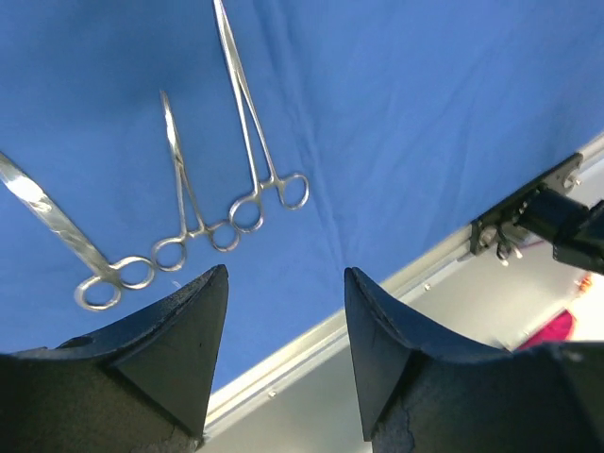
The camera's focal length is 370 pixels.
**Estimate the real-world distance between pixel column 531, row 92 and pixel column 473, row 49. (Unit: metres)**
0.116 metres

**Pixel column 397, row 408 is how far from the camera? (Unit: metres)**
That's 0.072 metres.

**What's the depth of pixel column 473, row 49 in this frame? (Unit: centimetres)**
About 30.5 centimetres from the camera.

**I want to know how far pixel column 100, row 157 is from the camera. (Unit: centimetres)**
21.0 centimetres, roughly.

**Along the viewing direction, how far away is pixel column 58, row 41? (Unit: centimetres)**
Close to 17.4 centimetres.

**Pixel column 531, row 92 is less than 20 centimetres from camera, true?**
no

